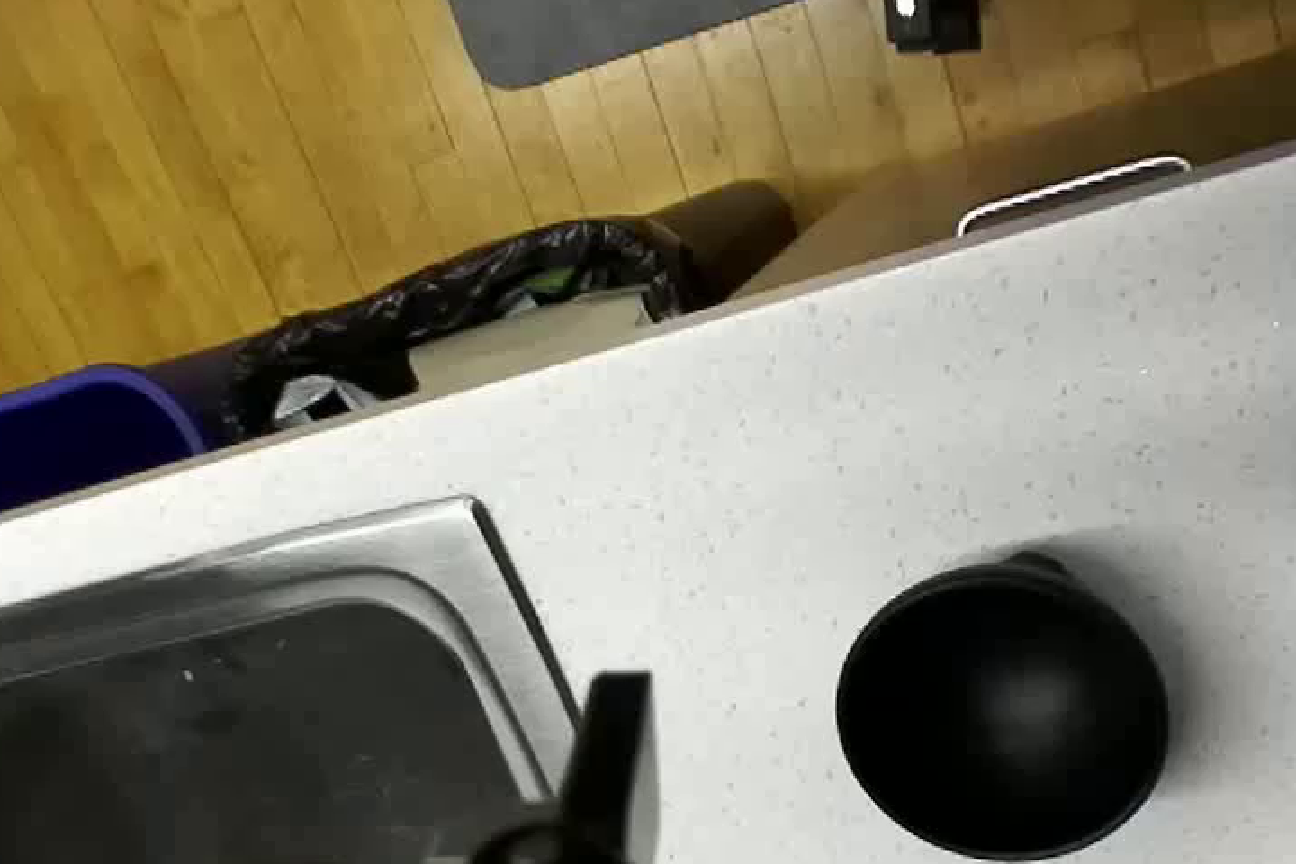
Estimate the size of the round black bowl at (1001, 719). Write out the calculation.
Real size ~ 12.1 cm
Opposite edges: (891, 601), (1116, 826)
Apparent size = sqrt((1116 - 891)**2 + (826 - 601)**2) = 318 px
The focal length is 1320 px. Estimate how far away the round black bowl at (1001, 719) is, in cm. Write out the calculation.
Distance = focal length * real size / apparent size = 1320 * 12.1 / 318 = 50.2 cm
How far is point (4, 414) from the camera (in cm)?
111.2
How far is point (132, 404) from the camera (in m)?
1.080
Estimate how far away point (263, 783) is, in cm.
77.4
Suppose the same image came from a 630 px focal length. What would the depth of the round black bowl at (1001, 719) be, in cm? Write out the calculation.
Distance = focal length * real size / apparent size = 630 * 12.1 / 318 = 24.0 cm
